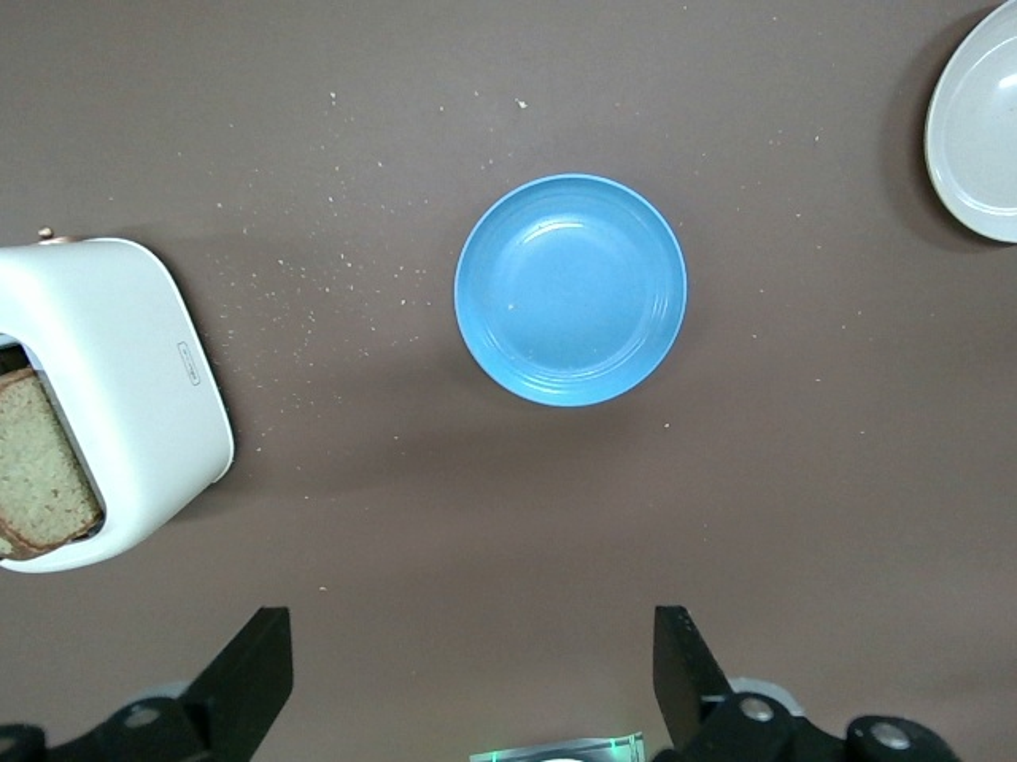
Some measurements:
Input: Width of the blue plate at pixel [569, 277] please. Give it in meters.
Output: 0.197 m
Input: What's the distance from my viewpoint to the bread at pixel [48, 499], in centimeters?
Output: 38.3 cm
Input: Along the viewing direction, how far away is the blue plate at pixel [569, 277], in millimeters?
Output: 537 mm
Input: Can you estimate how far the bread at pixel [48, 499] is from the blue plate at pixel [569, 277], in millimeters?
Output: 410 mm
